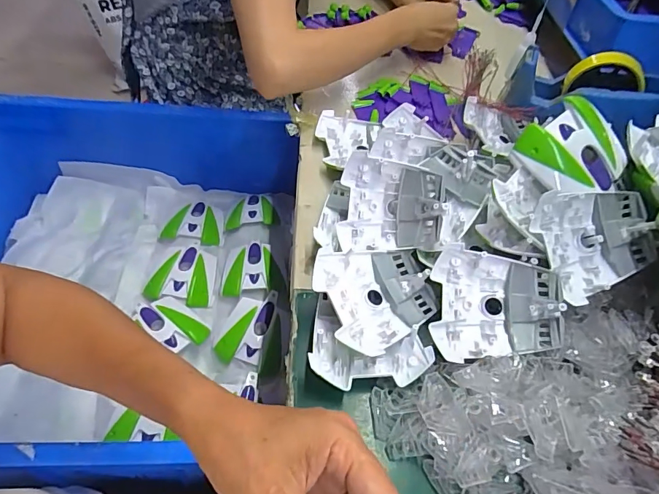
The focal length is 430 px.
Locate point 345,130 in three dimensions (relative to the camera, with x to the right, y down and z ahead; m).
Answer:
(0.021, -0.150, 0.556)

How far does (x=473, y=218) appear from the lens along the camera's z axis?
1.394ft

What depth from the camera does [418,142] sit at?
46.4 cm

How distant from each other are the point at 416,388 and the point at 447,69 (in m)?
0.53

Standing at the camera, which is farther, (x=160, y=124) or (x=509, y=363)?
(x=160, y=124)

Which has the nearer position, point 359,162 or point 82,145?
point 359,162

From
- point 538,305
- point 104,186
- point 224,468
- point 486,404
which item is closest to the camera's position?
point 224,468

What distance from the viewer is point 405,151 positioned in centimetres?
47.0

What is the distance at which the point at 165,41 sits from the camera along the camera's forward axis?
66.3 centimetres

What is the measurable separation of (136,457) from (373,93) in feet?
1.70

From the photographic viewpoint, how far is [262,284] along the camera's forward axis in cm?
62.1

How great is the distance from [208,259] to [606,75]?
0.59 meters

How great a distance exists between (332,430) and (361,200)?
0.845 ft

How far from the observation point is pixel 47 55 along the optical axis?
6.069 ft

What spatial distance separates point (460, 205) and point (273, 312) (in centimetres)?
28.4

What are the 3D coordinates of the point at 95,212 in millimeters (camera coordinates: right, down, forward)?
(-379, -56, 700)

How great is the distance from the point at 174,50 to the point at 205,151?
157 millimetres

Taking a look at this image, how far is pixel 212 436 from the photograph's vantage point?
22.2cm

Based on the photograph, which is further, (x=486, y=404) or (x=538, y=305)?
(x=538, y=305)

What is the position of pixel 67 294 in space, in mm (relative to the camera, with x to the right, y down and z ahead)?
(-196, 36, 323)

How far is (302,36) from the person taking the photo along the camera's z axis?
0.50 meters

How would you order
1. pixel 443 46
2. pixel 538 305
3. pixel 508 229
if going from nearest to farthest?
pixel 538 305
pixel 508 229
pixel 443 46

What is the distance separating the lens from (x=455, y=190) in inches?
17.57
